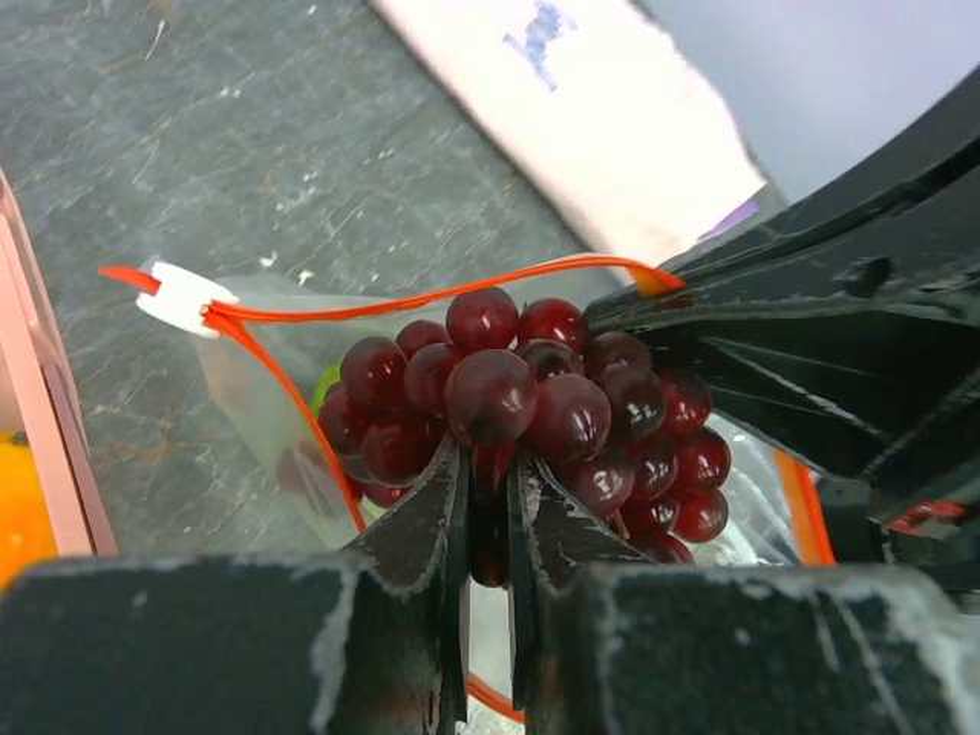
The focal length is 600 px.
Operator check: the bag @ (300, 366) left or right of TCP? Format: JSON
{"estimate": "left"}

Tell me the distance between the camera and the bag @ (300, 366). (Unit: inches) Format: JSON
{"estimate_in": 14.1}

